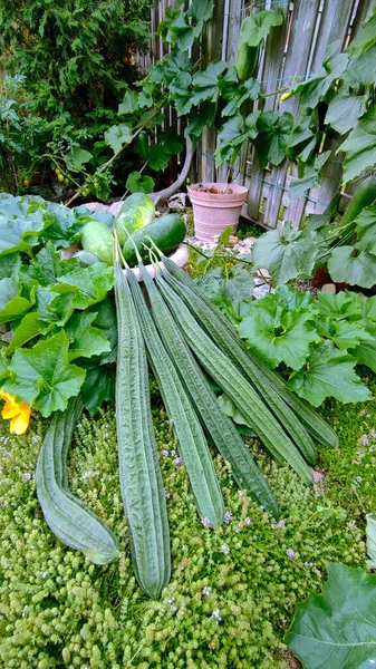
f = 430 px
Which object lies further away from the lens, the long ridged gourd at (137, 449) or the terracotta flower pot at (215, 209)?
the terracotta flower pot
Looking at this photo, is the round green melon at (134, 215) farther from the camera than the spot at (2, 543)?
yes
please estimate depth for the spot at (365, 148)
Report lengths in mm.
970mm
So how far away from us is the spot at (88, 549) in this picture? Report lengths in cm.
65.0cm
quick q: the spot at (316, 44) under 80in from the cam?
yes
